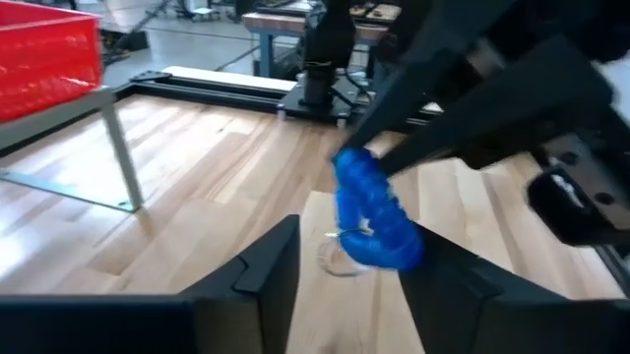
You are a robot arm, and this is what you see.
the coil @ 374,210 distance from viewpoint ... 8 cm
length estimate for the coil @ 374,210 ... 3 cm
